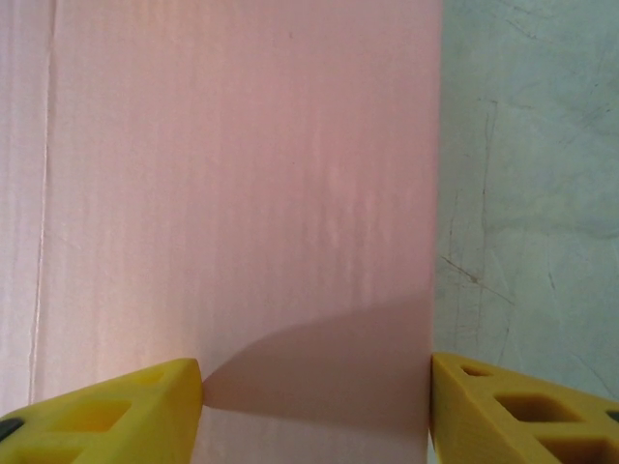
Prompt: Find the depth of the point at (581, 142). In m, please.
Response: Its depth is about 0.119m.

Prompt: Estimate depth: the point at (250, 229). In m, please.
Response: I'd say 0.096m.

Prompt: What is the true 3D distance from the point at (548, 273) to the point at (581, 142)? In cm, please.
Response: approx 4.3cm

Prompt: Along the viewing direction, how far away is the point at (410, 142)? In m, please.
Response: Maybe 0.090m.

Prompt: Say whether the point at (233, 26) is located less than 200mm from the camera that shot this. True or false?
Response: True.

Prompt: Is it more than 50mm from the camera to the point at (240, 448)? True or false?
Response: True.

